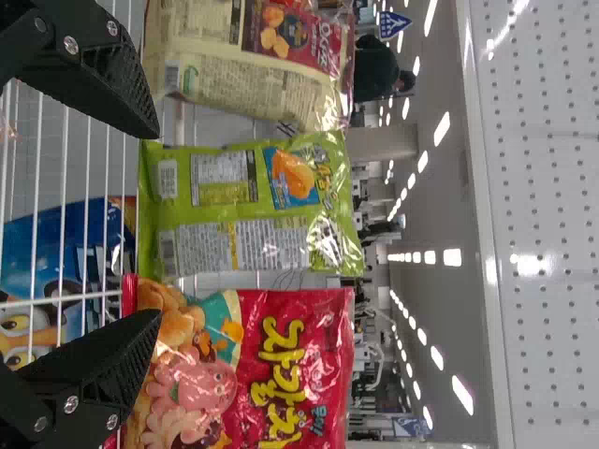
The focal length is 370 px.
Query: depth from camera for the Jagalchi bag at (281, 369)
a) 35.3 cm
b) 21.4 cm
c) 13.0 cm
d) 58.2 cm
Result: a)
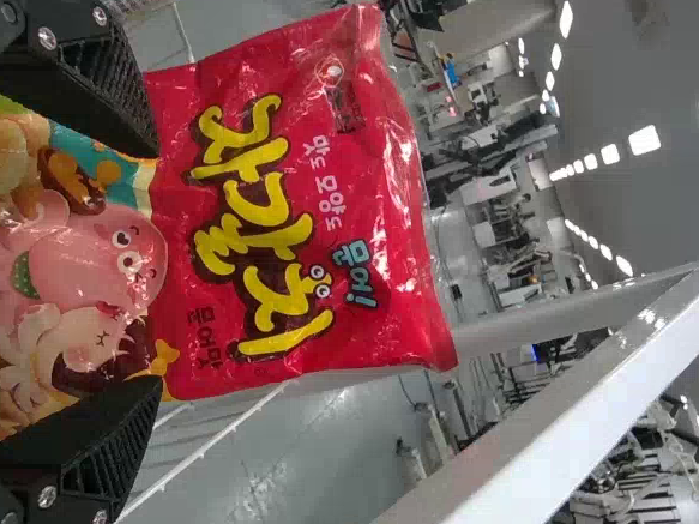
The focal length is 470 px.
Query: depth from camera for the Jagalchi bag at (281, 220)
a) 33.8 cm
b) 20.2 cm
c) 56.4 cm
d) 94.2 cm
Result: b)
